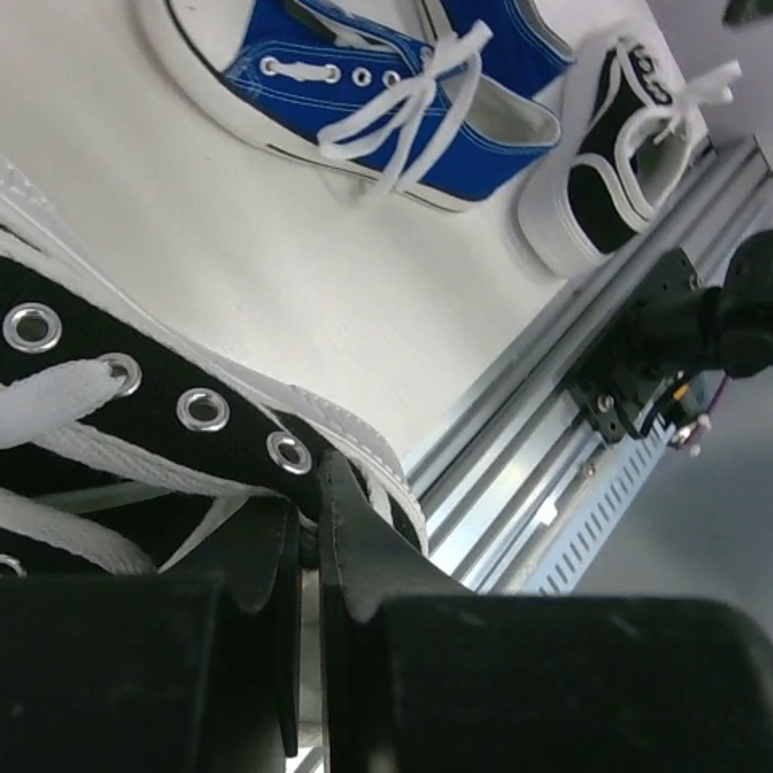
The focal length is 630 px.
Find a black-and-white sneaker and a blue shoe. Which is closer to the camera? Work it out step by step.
Black-and-white sneaker: pixel (596, 192), depth ≈ 41.9 cm
Blue shoe: pixel (310, 81), depth ≈ 34.2 cm
Depths: 34.2 < 41.9
Closer: blue shoe
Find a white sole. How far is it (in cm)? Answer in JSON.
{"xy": [245, 121], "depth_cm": 34.8}
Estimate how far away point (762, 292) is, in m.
0.40
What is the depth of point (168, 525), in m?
0.12
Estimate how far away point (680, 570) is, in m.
0.52
